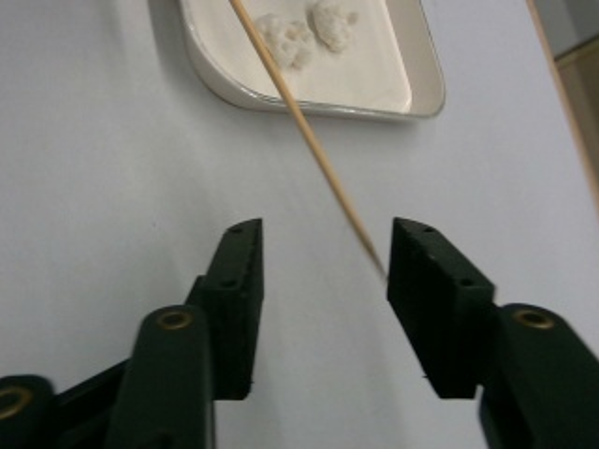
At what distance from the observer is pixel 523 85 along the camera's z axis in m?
0.345

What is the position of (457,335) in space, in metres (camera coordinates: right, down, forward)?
(0.029, 0.020, 0.075)

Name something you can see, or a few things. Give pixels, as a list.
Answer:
- skewer [307, 131]

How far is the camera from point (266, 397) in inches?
5.37

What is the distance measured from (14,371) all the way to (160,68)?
0.106 meters

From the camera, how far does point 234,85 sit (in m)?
0.141

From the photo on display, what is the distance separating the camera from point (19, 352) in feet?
0.328

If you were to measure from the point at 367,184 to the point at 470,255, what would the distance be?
0.083 m

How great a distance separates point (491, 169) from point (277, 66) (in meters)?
0.171

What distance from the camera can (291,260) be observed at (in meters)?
0.157

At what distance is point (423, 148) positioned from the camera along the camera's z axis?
0.232 metres

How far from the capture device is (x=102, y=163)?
0.124m

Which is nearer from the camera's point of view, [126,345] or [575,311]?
[126,345]

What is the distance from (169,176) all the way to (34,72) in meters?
0.049

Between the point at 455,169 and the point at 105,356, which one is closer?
the point at 105,356

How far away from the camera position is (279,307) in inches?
5.87

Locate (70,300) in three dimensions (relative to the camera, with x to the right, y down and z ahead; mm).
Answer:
(-63, 21, 110)

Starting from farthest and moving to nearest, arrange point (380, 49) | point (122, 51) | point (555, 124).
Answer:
point (555, 124), point (380, 49), point (122, 51)
